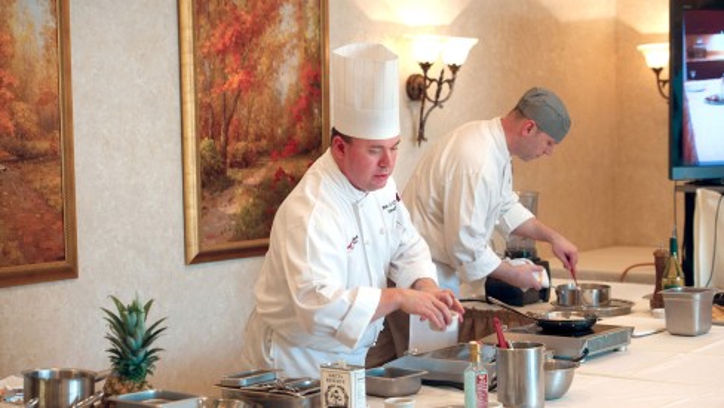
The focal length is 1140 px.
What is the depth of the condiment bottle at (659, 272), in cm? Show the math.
Edges: (661, 248), (657, 308)
Actual size ≈ 22.6 cm
Size in the image = √((661 - 657)² + (308 - 248)²) = 60 px
Distance = focal length × actual size / size in the image = 1140 × 22.6 / 60 = 429.4 cm
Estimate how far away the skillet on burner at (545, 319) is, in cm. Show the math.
Edges: (489, 302), (598, 318)
Actual size ≈ 32.1 cm
Size in the image = √((598 - 489)² + (318 - 302)²) = 110 px
Distance = focal length × actual size / size in the image = 1140 × 32.1 / 110 = 332.7 cm
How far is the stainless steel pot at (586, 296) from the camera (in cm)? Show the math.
Edges: (555, 294), (610, 294)
Actual size ≈ 20.8 cm
Size in the image = 610 - 555 = 55 px
Distance = focal length × actual size / size in the image = 1140 × 20.8 / 55 = 431.1 cm
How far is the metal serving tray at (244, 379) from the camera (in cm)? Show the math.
Edges: (218, 383), (278, 375)
Actual size ≈ 14.2 cm
Size in the image = √((278 - 218)² + (383 - 375)²) = 61 px
Distance = focal length × actual size / size in the image = 1140 × 14.2 / 61 = 265.4 cm
